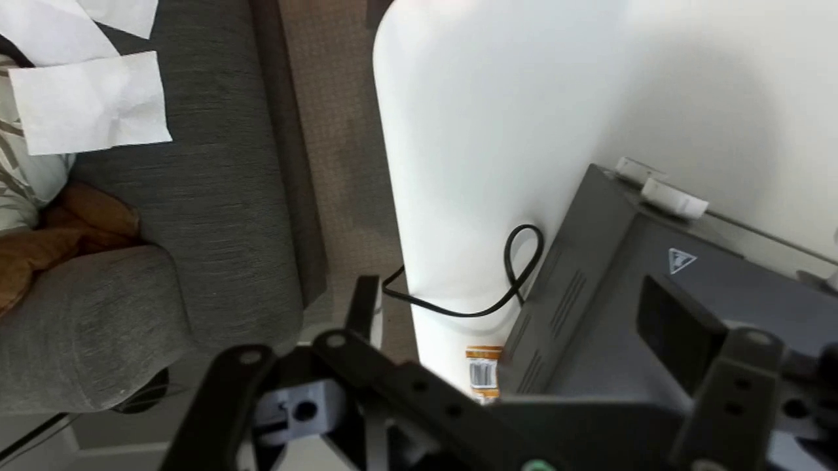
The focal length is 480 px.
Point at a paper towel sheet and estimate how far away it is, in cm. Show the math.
Pixel: (91, 103)
Endpoints: (20, 114), (163, 95)
Apparent span = √((163 − 20)² + (114 − 95)²) = 144 px
Physical span ≈ 25.5 cm
Distance from the camera = focal length × physical span / apparent span = 480 × 25.5 / 144 = 85.0 cm
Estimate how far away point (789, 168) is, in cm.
45.4
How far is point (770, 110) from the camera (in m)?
0.45
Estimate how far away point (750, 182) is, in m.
0.46
